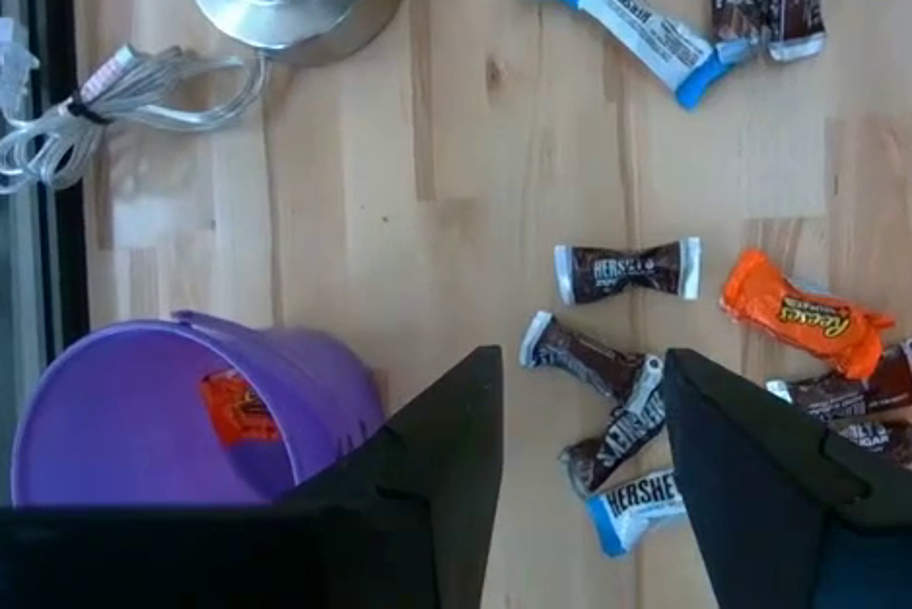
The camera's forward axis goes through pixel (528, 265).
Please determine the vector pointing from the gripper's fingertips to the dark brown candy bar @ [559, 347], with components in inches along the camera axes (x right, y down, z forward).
[0.2, 1.0, 8.8]
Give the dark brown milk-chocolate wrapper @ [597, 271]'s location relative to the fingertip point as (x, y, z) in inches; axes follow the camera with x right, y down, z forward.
[1.0, -0.6, 8.6]
